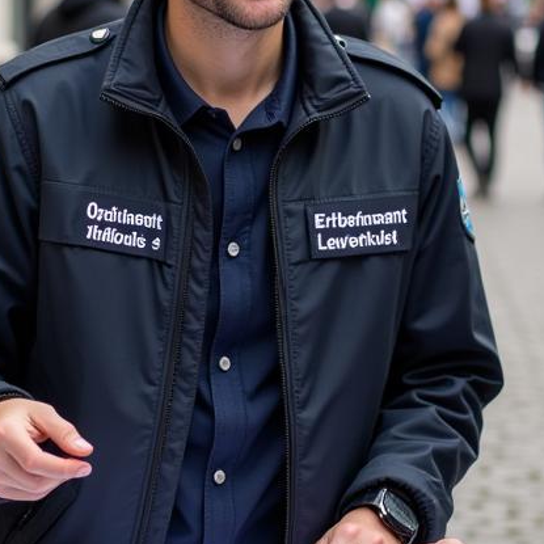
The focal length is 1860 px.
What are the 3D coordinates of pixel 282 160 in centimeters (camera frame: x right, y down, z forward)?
(2, -17, 288)

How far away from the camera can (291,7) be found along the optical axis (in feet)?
10.2

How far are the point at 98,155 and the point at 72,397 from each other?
369mm

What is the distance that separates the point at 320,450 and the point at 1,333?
514mm

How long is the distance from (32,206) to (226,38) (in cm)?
41

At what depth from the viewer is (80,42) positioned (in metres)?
3.01

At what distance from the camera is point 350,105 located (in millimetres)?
2933

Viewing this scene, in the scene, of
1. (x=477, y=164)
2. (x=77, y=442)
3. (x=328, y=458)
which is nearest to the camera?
(x=77, y=442)

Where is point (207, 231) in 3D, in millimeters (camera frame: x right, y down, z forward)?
(-97, -61, 2808)

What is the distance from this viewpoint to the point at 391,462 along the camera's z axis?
9.32 feet

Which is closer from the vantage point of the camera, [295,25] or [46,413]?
[46,413]

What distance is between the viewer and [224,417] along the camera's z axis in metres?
2.81

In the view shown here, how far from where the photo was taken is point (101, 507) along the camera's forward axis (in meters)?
2.73

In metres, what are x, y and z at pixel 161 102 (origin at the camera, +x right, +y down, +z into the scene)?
(-0.17, -0.26, 2.84)

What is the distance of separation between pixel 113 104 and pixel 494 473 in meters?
4.98

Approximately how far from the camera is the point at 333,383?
2833 mm

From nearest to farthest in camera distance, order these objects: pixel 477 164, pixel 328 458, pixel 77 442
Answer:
pixel 77 442
pixel 328 458
pixel 477 164

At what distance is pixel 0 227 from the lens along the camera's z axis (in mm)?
2804

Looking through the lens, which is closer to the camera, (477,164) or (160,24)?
(160,24)

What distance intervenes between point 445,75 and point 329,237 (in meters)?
18.0

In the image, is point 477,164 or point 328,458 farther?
point 477,164

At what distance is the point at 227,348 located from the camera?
2.84 metres

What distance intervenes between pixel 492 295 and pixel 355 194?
9193 mm
